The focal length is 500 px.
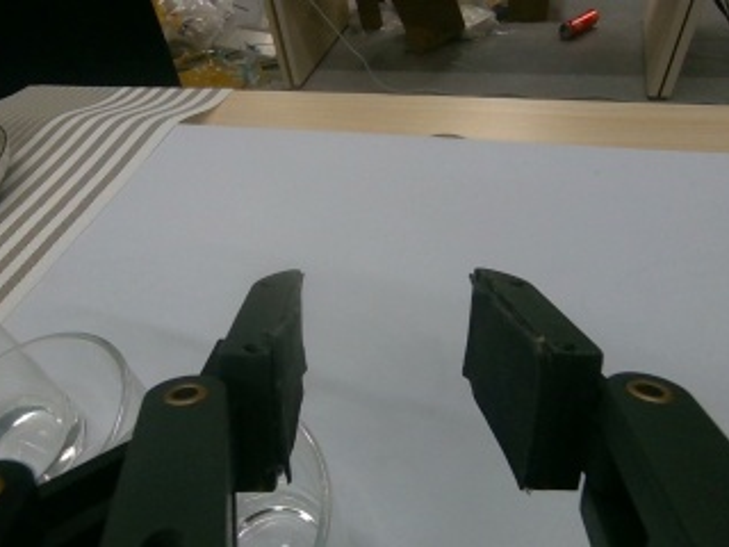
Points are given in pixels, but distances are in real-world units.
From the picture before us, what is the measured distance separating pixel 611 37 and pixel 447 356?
201.2 cm

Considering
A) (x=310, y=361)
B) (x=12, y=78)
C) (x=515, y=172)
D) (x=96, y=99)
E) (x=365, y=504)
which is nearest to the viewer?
(x=365, y=504)

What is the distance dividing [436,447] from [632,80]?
177.8 centimetres

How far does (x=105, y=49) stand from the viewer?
4.226 feet

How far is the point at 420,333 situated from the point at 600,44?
1948mm

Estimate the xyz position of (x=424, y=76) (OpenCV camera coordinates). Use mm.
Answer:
(218, -718, 1815)

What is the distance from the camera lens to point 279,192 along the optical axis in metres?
0.360

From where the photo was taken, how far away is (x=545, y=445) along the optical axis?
74 millimetres

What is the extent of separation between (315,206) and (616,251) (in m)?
0.189

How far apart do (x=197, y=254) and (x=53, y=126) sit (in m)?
0.278

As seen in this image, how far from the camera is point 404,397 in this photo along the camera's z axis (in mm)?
242

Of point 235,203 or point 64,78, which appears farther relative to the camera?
point 64,78

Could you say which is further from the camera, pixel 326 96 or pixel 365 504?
pixel 326 96

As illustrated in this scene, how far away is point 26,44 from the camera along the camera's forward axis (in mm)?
1092

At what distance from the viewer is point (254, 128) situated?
0.423m

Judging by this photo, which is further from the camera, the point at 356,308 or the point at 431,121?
the point at 431,121

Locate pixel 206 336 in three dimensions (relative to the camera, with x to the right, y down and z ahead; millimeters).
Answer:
(-91, 36, 281)

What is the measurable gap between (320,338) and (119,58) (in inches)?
55.03

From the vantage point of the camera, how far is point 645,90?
1.588 meters

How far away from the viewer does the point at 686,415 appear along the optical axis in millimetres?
63

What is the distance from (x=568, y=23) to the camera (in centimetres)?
185.2

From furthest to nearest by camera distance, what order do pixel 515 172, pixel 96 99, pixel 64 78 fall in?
1. pixel 64 78
2. pixel 96 99
3. pixel 515 172

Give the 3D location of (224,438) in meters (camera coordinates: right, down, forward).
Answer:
(-0.017, 0.021, 0.061)
